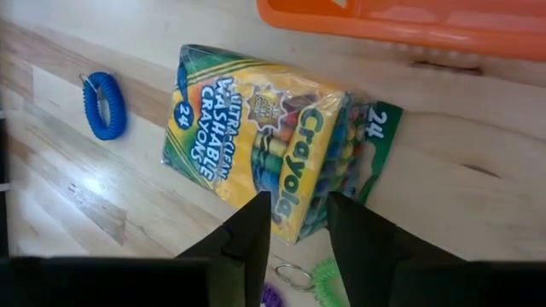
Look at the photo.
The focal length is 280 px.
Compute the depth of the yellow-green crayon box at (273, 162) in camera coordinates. Around 12.3 centimetres
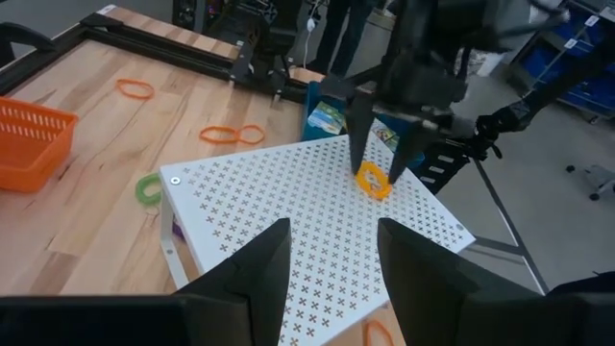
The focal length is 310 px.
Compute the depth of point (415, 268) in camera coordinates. Around 7.7 centimetres
